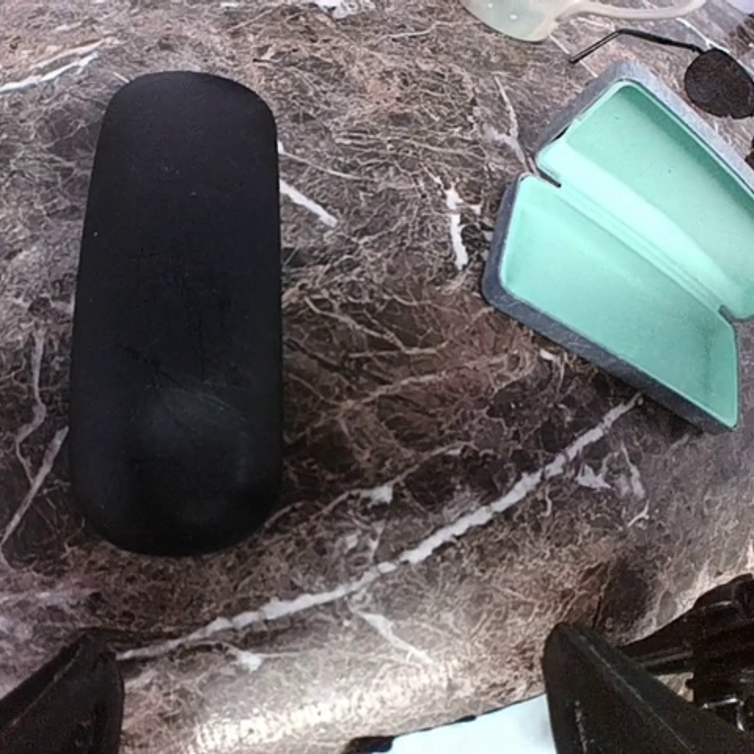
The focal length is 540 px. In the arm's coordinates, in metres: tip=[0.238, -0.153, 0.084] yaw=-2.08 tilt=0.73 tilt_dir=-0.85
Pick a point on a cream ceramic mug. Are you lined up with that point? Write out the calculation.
Cream ceramic mug: pixel (530, 30)
Spot straight below the gripper: (266, 605)
Gap right in the image ~ 0.143 m
Gap up in the image ~ 0.291 m
Image right, in the arm's axes = (cos(yaw), sin(yaw)) = (cos(-2.08), sin(-2.08)) = (-0.487, -0.873)
Image up, in the arm's axes = (-sin(yaw), cos(yaw)) = (0.873, -0.487)
Move = gap right * image right + gap up * image up = 0.143 * (-0.487, -0.873) + 0.291 * (0.873, -0.487) = (0.184, -0.267) m
Goal = tip + move = (0.238, -0.153) + (0.184, -0.267) = (0.422, -0.420) m
Distance to move = sqrt(0.184**2 + (-0.267)**2) = 0.324 m
Lined up (within 0.02 m)? 0.324 >= 0.02, so no
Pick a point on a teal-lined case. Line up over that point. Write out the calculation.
Teal-lined case: pixel (644, 242)
Spot straight below the gripper: (266, 605)
Gap right in the image ~ 0.175 m
Gap up in the image ~ 0.147 m
Image right, in the arm's axes = (cos(yaw), sin(yaw)) = (cos(-2.08), sin(-2.08)) = (-0.487, -0.873)
Image up, in the arm's axes = (-sin(yaw), cos(yaw)) = (0.873, -0.487)
Move = gap right * image right + gap up * image up = 0.175 * (-0.487, -0.873) + 0.147 * (0.873, -0.487) = (0.043, -0.224) m
Goal = tip + move = (0.238, -0.153) + (0.043, -0.224) = (0.281, -0.377) m
Distance to move = sqrt(0.043**2 + (-0.224)**2) = 0.228 m
Lined up before moving (within 0.02 m)? 0.228 >= 0.02, so no
